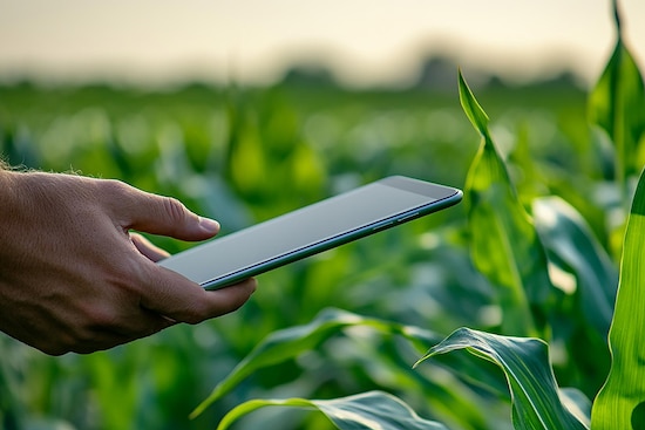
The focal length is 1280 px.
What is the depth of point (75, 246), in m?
0.747
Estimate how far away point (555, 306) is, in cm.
89.0
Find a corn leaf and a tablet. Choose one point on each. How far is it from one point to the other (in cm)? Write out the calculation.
Corn leaf: at (503, 232), depth ~ 86.5 cm
Tablet: at (311, 230), depth ~ 79.9 cm
Offset across the image ~ 12.7 cm
Depth offset = 86.5 - 79.9 = 6.6 cm
Total distance = sqrt(offset across the image**2 + depth offset**2) = sqrt(12.7**2 + 6.6**2) = 14.3 cm
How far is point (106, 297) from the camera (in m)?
0.753
